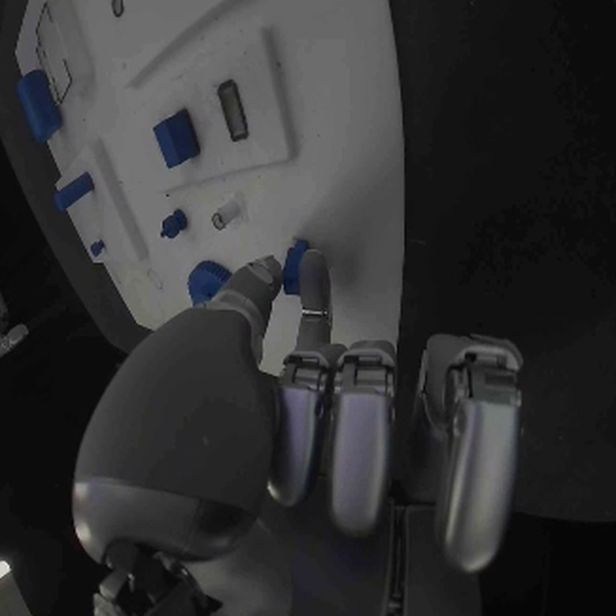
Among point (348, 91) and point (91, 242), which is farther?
point (91, 242)

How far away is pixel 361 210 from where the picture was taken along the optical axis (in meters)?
0.12

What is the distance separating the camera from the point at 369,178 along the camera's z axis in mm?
115

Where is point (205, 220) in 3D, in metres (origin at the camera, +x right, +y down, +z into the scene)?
(-0.074, -0.052, 0.174)

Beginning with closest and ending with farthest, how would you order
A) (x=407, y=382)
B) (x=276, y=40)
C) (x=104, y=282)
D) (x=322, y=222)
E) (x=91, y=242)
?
(x=276, y=40)
(x=322, y=222)
(x=407, y=382)
(x=91, y=242)
(x=104, y=282)

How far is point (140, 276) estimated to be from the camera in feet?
0.89

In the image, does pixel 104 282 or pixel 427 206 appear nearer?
pixel 427 206

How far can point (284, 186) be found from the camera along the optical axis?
0.14 m

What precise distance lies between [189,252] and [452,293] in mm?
197

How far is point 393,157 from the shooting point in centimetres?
10.5

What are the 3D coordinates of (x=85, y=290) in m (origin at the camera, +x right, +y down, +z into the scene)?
(-0.516, -0.039, 0.457)

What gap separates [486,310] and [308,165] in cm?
11.5

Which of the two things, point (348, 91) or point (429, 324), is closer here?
point (348, 91)

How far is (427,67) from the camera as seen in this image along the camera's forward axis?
0.08m

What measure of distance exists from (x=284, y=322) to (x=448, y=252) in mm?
123

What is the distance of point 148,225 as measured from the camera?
20.8 centimetres

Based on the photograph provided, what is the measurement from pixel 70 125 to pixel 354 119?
0.28m

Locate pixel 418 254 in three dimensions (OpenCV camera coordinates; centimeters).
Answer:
(5.9, -2.3, 13.2)

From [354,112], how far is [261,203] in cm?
6.9

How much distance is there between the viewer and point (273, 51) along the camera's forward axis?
0.305 ft

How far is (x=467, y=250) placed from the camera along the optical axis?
4.68 inches

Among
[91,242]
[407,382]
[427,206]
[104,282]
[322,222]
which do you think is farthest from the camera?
[104,282]
